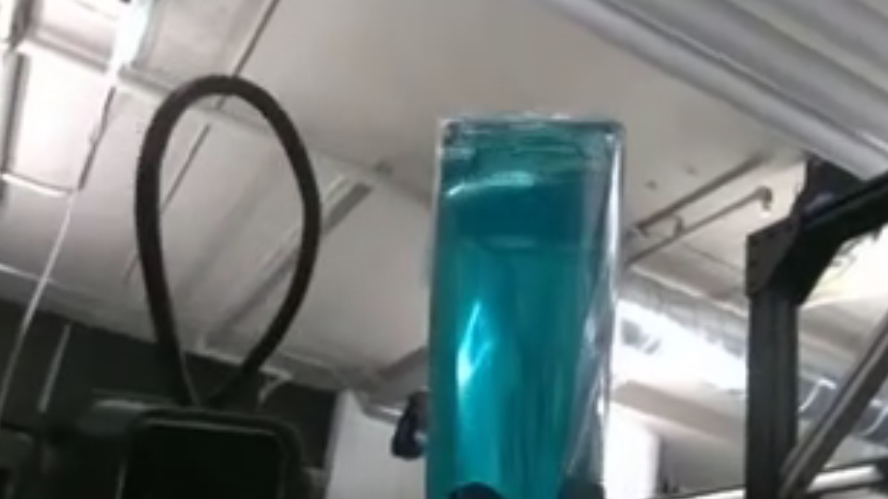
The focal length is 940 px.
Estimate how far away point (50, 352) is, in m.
4.969
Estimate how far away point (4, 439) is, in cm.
468.8
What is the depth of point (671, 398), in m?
4.213
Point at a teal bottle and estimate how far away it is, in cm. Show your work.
Position in the image: (529, 190)
Endpoints: (431, 403), (602, 412)
Apparent size = √((602 - 431)² + (412 - 403)²) = 171 px
Real size ≈ 1.9 cm
Distance = focal length · real size / apparent size = 940 · 1.9 / 171 = 10.4 cm
